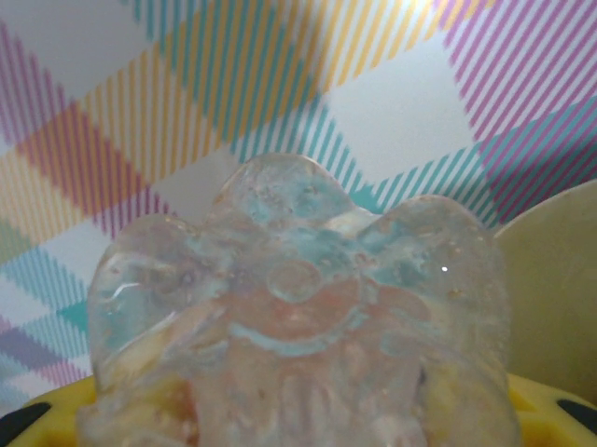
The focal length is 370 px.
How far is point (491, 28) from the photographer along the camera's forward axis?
229 millimetres

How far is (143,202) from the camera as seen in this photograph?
34.5 centimetres

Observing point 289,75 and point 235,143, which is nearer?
point 289,75

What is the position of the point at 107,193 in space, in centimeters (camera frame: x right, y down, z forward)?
(-17.5, -3.0, 34.2)

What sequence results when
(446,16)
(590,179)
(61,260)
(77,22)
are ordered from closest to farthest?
1. (446,16)
2. (77,22)
3. (590,179)
4. (61,260)

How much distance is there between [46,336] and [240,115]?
1.502 feet

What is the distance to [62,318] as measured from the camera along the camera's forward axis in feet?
1.578

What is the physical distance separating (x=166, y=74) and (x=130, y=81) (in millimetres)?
31

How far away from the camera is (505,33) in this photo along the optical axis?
231 mm

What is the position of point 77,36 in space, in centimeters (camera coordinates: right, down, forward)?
(-15.4, -13.4, 25.8)

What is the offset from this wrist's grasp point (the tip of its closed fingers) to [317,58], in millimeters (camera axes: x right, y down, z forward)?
(15, -150, 158)

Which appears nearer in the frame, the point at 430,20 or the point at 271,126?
the point at 430,20

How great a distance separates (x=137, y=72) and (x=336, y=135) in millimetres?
156

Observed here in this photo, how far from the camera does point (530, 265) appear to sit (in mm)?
255

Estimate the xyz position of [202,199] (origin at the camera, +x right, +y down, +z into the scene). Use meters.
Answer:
(-0.083, -0.023, 0.335)

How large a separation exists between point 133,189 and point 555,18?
34.2cm

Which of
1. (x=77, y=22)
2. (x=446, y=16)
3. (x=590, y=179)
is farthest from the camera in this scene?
(x=590, y=179)

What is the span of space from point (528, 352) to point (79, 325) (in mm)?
517

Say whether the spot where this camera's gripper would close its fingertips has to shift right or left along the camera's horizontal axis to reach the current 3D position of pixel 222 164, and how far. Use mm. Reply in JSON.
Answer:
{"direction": "left", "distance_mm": 62}

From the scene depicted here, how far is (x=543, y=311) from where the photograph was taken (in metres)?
0.272

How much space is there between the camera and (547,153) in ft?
0.905

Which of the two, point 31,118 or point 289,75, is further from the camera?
point 31,118

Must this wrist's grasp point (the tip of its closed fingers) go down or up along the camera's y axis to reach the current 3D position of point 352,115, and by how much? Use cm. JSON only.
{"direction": "up", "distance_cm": 11.7}

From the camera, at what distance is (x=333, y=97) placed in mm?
266

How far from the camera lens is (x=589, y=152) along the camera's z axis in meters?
0.272

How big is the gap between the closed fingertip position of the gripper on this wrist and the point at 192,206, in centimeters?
27.2

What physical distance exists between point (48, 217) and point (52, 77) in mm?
154
